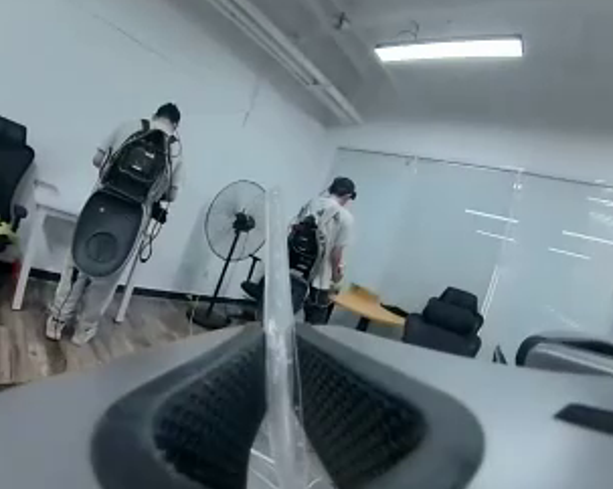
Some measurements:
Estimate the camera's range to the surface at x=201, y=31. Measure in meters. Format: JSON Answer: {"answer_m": 2.186}
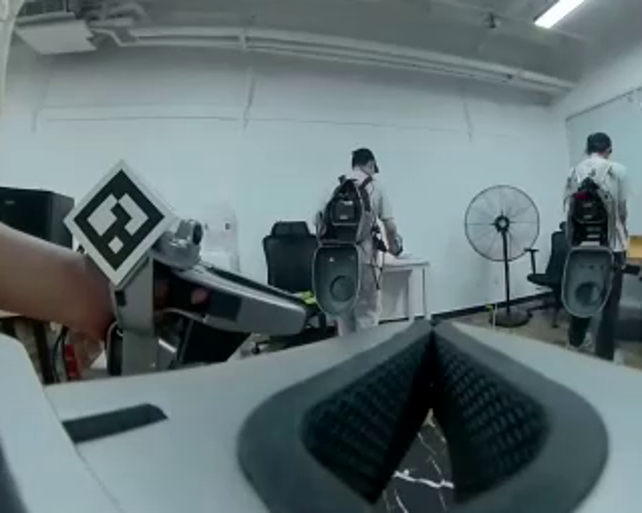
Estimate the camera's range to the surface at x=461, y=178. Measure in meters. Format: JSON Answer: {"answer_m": 2.911}
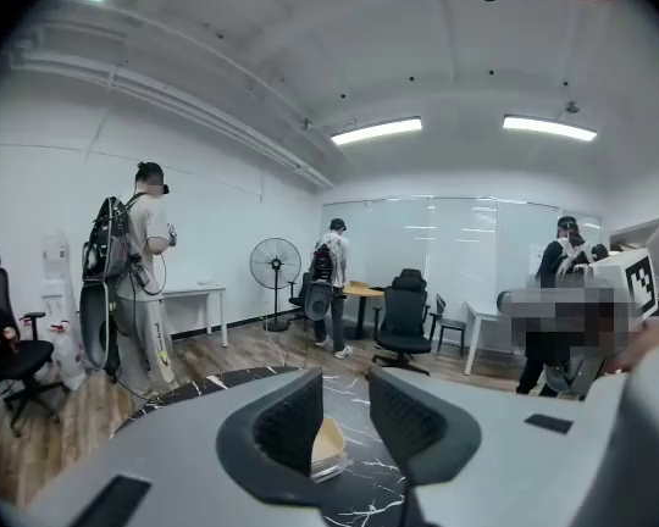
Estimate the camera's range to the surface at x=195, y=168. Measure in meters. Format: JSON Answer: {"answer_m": 1.995}
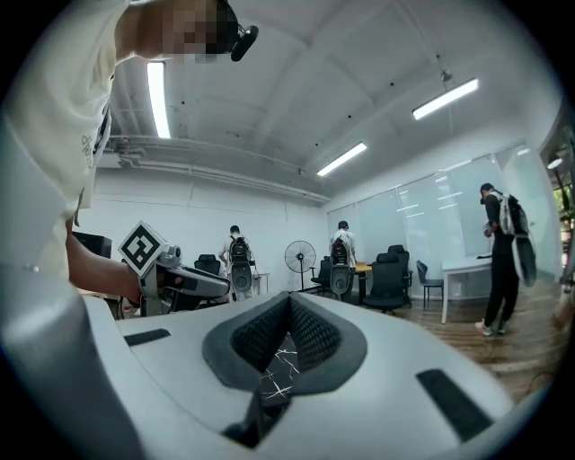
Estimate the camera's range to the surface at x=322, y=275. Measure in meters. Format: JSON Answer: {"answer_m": 3.377}
